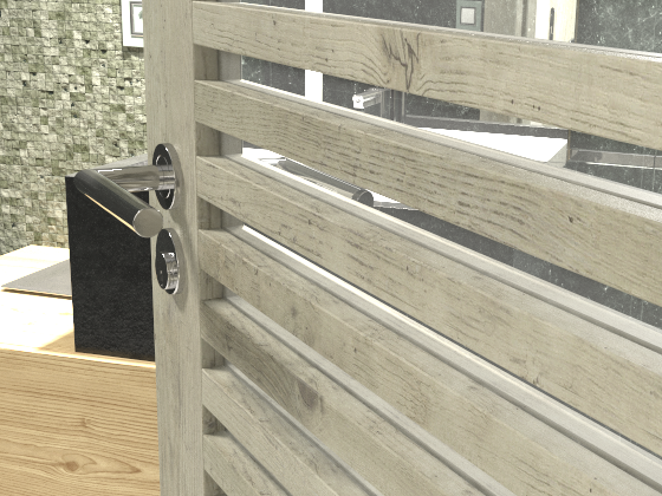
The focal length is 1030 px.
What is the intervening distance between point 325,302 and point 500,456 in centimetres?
23

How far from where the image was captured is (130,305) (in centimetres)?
190

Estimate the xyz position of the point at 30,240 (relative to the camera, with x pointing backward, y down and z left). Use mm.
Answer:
(-2702, -18, 724)

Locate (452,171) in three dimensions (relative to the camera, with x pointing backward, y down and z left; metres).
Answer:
(-0.56, -0.04, -0.07)

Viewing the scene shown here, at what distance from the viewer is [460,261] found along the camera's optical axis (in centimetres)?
60

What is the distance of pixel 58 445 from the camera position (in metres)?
2.00

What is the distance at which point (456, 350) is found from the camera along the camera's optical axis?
24.1 inches

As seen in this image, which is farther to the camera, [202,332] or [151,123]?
[151,123]

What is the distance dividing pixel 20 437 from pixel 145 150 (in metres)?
0.78

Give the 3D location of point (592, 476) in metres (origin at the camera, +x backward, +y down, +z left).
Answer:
(-0.48, 0.11, -0.12)

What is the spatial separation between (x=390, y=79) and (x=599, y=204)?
196 millimetres

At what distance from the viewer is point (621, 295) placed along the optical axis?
0.47m

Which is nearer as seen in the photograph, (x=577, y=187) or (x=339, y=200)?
(x=577, y=187)

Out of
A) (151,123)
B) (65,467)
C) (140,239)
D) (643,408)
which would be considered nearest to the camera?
(643,408)

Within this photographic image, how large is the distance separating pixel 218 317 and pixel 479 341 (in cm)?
41

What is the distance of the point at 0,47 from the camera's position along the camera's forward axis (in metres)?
2.60

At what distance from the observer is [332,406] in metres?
0.73

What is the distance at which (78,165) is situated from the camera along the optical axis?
8.53 feet

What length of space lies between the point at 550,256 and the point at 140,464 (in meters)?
1.58

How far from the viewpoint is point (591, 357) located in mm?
465

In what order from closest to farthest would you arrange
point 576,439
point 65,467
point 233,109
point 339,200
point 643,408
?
point 643,408, point 576,439, point 339,200, point 233,109, point 65,467

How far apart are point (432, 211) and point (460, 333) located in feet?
0.23
